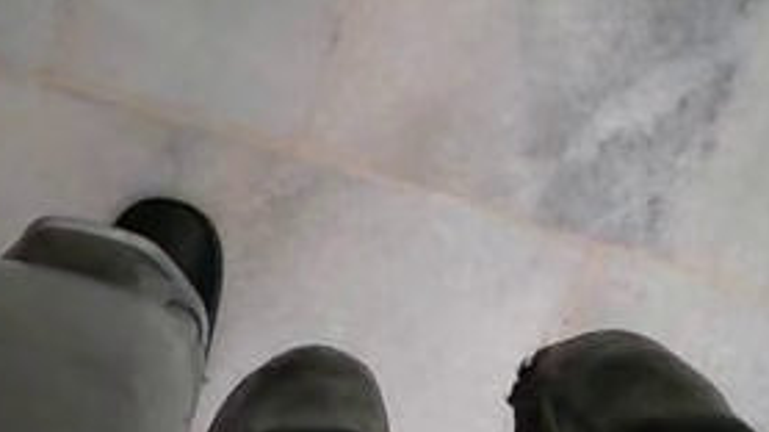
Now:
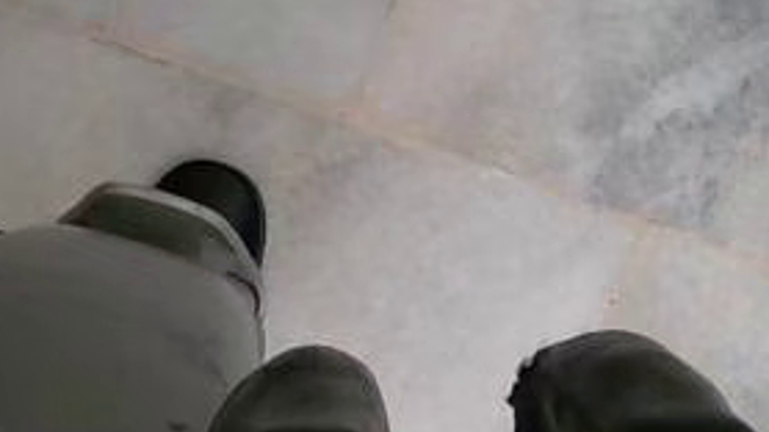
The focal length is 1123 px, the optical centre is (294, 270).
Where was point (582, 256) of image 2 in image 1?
[534, 276]
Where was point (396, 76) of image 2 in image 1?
[344, 108]
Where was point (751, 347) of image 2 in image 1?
[703, 358]
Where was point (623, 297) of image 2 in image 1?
[575, 316]
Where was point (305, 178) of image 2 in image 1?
[259, 212]
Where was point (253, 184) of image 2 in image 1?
[208, 219]
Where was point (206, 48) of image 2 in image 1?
[156, 89]
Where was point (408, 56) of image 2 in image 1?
[354, 89]
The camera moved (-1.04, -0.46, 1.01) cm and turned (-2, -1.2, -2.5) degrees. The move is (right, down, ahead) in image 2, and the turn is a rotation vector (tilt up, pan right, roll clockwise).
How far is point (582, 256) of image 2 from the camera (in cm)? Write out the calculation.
Same point in image 1: (534, 276)
Lens distortion: small
With the camera's turn undone = (534, 276) rotated by (2, 1.2, 2.5) degrees = (559, 248)
Parallax in x = 559 - 582 = -23 px
Pixels from centre = 559 - 294 = 265 px
Depth = (focal length * move right - pixels from centre * move ahead) / parallax = (1123 * (-1.04) - 265 * 1.01) / (-23) = (-1167.92 - 267.65) / (-23) = -1435.57 / (-23) = 62.4 cm
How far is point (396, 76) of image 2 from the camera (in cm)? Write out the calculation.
Same point in image 1: (344, 108)
Lens distortion: small
With the camera's turn undone = (344, 108) rotated by (2, 1.2, 2.5) degrees = (376, 70)
Parallax in x = 376 - 396 = -20 px
Pixels from centre = 376 - 294 = 82 px
Depth = (focal length * move right - pixels from centre * move ahead) / parallax = (1123 * (-1.04) - 82 * 1.01) / (-20) = (-1167.92 - 82.82) / (-20) = -1250.74 / (-20) = 62.5 cm
